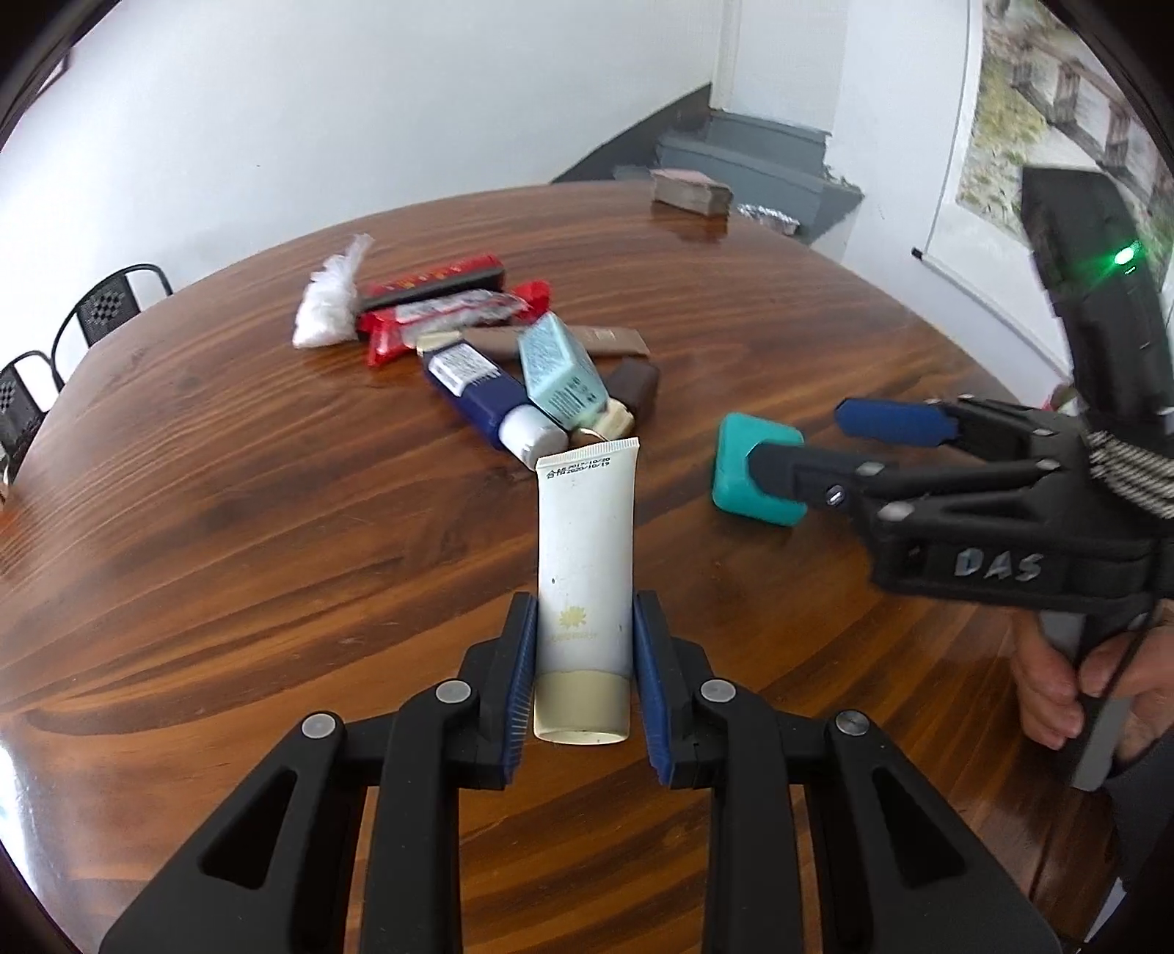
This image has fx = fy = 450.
I'm curious how wide the white cosmetic tube at (585,571) is. Use m.
approximately 0.024 meters
nearer the camera? the white cap at (533,436) or the white plastic bag at (327,310)
the white cap
Now find how far the pale blue carton at (560,379) is from the white cap at (533,436). Use m.
approximately 0.025 meters
distance from camera to the pale blue carton at (560,379) in m?
approximately 0.172 meters
What's the camera depth reading for the white cosmetic tube at (585,571) in m?
approximately 0.109 meters
